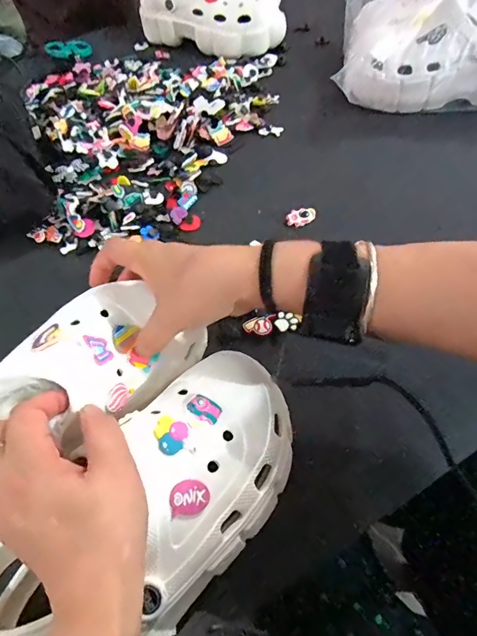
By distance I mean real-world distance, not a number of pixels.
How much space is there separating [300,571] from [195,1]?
0.848 meters

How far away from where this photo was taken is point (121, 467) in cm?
22.1

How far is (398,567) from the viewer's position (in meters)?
0.449

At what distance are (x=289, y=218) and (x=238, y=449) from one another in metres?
0.303

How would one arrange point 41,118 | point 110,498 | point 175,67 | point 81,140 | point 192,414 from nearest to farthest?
point 110,498 → point 192,414 → point 81,140 → point 41,118 → point 175,67

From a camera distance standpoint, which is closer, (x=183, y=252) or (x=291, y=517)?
(x=183, y=252)

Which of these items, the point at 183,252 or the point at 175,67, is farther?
the point at 175,67

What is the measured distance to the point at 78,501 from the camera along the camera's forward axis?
0.201 meters

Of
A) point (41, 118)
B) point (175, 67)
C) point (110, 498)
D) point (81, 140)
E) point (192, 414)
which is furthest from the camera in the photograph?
point (175, 67)

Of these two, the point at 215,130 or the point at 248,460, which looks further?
the point at 215,130

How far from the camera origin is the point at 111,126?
570 mm

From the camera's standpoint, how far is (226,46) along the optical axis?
26.98 inches

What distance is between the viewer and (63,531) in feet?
0.633

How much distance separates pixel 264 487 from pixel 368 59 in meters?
0.554

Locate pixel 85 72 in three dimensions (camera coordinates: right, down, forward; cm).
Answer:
(-26.2, -42.2, 68.8)

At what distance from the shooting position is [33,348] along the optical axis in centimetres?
28.1

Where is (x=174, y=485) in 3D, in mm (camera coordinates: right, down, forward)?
(-40, 104, 250)

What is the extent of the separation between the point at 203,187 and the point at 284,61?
32.2 cm

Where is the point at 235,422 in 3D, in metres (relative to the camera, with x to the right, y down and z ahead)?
(-0.002, 0.073, 0.279)

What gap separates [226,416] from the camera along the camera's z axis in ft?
0.915

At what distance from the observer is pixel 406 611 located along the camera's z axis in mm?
424

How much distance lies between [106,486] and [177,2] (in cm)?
76.8

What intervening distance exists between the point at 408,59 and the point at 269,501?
576mm
